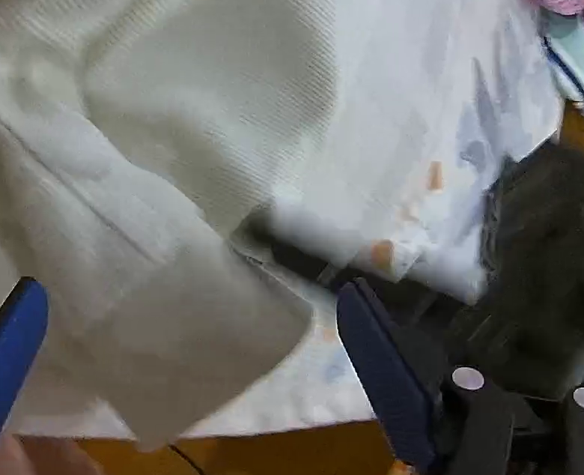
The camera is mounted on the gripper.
- Please report the distance between the lens and point (404,165). (in m) Digits only.
= 0.620
- Which one is closer up, point (558,43) or point (385,222)?
= point (385,222)
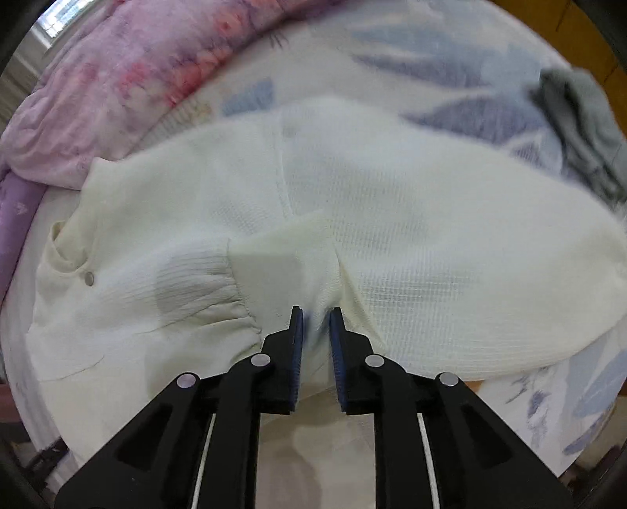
- Please report the distance between the lens and point (481,327). (in m) Digits only.
= 0.118
- Which one is closer up, point (370,141) or point (478,240)?
= point (478,240)
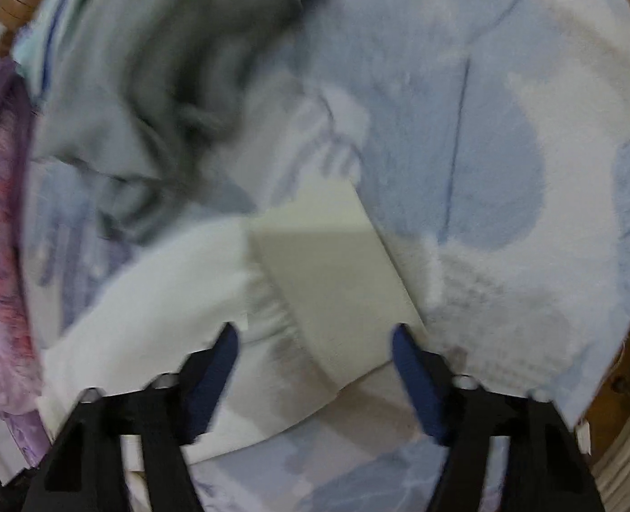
- Please report the distance between the lens and point (534,352). (in m) Digits only.
= 0.126
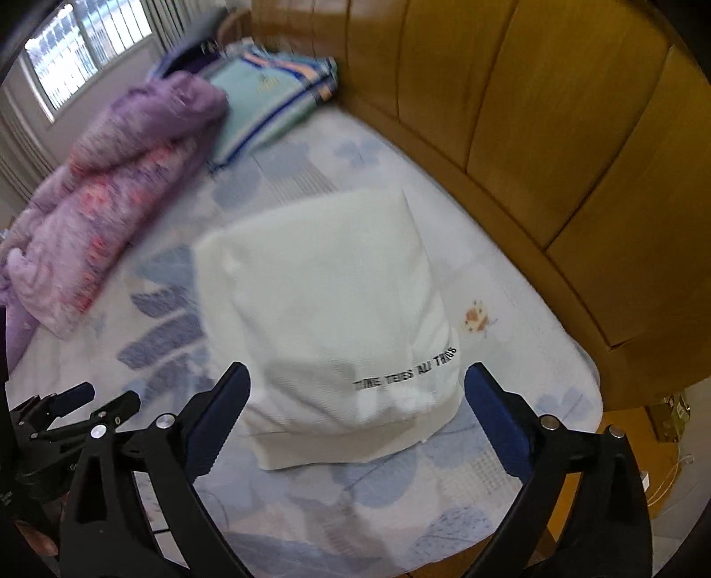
- Please report the distance between the lens and point (128,227). (in m) Digits only.
= 0.459
